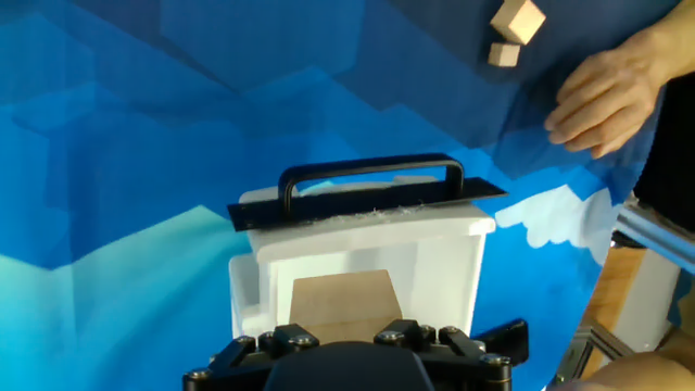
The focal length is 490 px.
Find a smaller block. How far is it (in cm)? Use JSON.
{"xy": [505, 52], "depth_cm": 46.9}
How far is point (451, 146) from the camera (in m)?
0.517
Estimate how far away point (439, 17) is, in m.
0.464
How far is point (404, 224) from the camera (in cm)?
32.2
